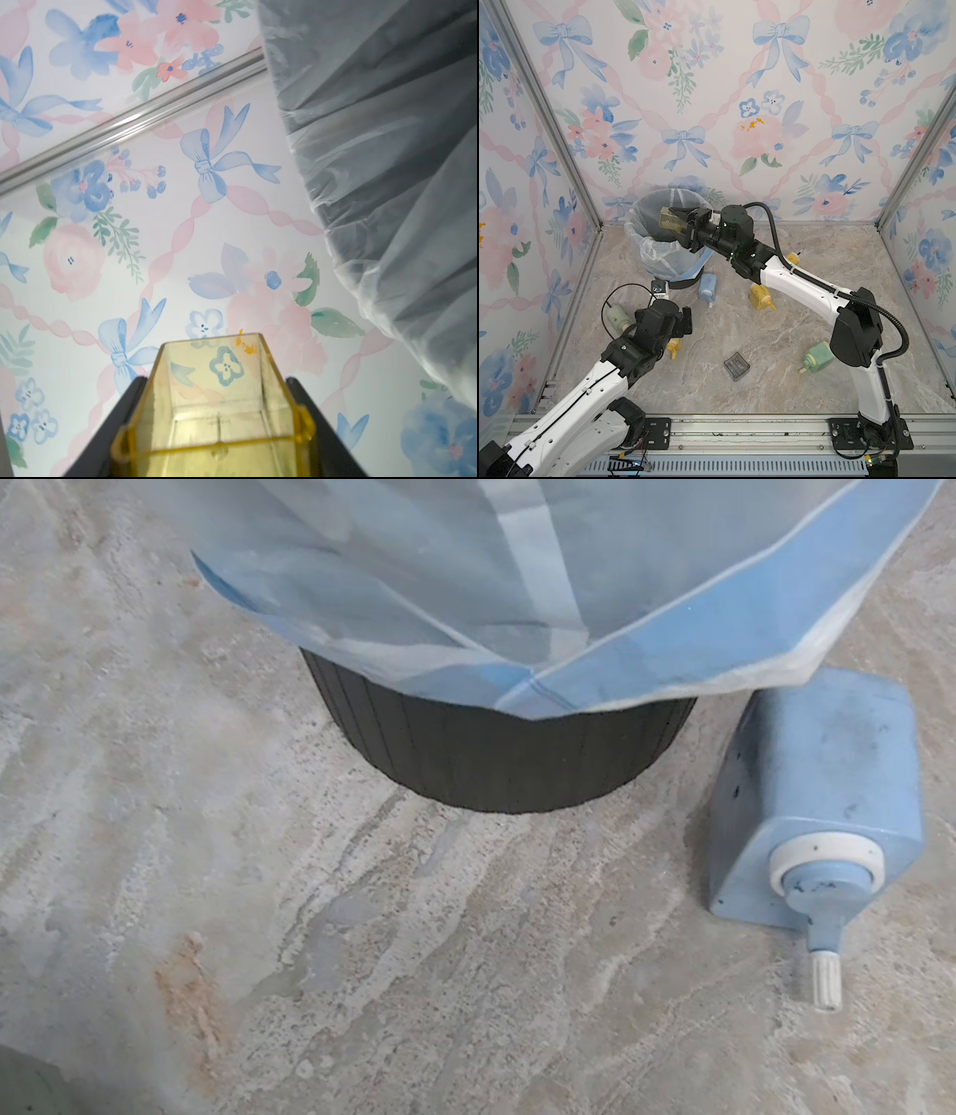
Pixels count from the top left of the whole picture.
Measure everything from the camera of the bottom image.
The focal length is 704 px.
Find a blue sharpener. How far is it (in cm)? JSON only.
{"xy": [827, 791], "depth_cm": 22.1}
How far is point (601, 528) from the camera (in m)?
0.151
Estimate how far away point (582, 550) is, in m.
0.156
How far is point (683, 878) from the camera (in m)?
0.293
